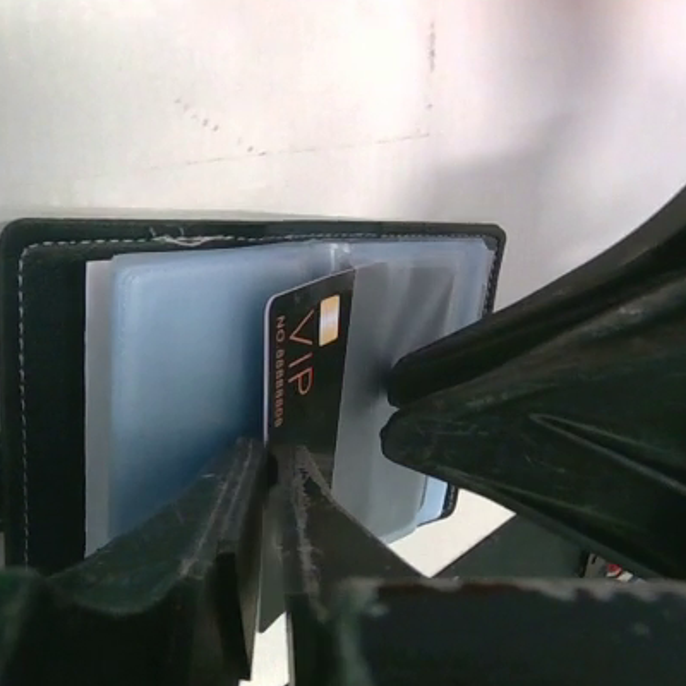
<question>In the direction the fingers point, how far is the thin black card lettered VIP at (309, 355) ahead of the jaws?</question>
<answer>Still 2.0 centimetres.</answer>
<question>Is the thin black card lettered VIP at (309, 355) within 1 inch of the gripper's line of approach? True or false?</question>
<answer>true</answer>
